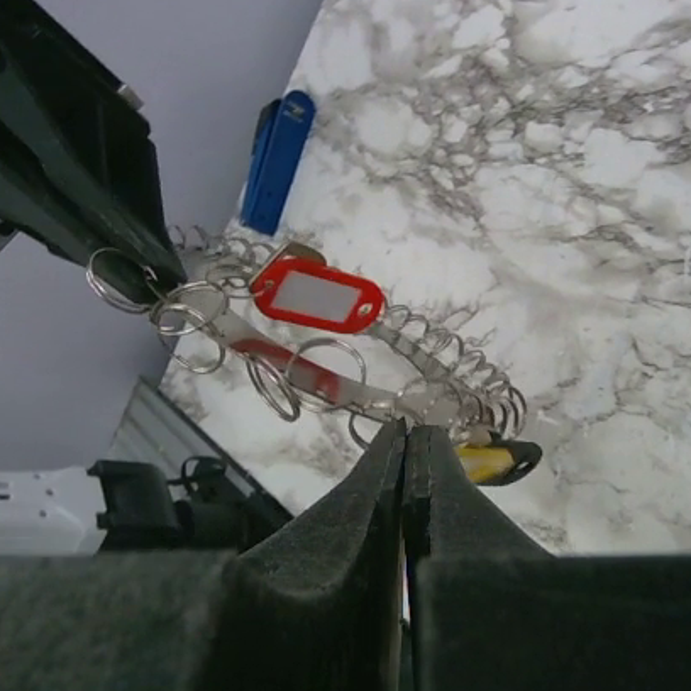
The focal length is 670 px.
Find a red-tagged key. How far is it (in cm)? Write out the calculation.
Location: (300, 292)
Endpoints: (252, 281), (381, 308)
Apparent size = sqrt((381 - 252)**2 + (308 - 281)**2) = 132 px
Actual size ~ 4.5 cm
Depth = focal length * actual size / apparent size = 670 * 4.5 / 132 = 22.8 cm
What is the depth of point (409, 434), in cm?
13.2
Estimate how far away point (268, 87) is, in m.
0.781
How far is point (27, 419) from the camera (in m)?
0.734
